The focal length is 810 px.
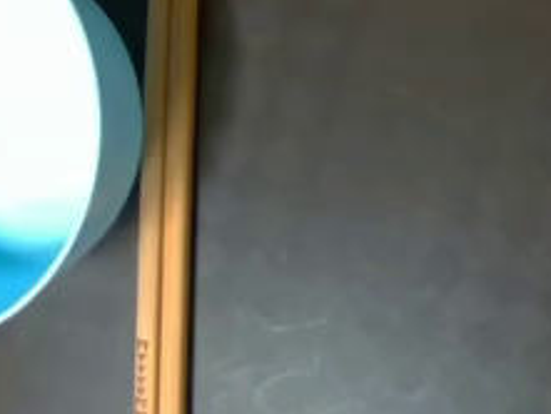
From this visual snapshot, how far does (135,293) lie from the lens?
0.26 meters

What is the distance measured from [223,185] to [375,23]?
0.07 meters

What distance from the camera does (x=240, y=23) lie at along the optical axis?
0.24 m

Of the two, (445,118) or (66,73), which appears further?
(66,73)

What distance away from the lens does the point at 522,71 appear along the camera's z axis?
0.713 ft

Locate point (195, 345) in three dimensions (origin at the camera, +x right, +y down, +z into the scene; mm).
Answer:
(-23, 43, 256)

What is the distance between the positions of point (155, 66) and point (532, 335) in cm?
13.5

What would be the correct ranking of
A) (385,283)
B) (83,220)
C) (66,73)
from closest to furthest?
(83,220), (385,283), (66,73)

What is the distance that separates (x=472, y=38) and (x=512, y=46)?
0.037 ft

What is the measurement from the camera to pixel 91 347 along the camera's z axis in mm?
267

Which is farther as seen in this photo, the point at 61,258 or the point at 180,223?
the point at 180,223

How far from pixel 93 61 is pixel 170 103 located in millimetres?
40

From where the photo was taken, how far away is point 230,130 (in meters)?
0.25

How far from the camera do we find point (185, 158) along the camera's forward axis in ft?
0.82

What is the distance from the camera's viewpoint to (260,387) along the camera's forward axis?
0.25m

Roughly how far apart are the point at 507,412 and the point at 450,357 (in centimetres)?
2.3

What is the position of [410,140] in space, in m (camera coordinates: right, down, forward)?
(0.039, -0.019, 0.229)

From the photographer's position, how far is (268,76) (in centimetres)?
24.1

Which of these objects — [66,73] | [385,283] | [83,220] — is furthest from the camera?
[66,73]

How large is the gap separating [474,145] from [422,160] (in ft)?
0.05

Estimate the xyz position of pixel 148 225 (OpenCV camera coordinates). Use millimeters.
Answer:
(-37, 6, 253)

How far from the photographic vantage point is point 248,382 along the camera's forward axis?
25.2cm
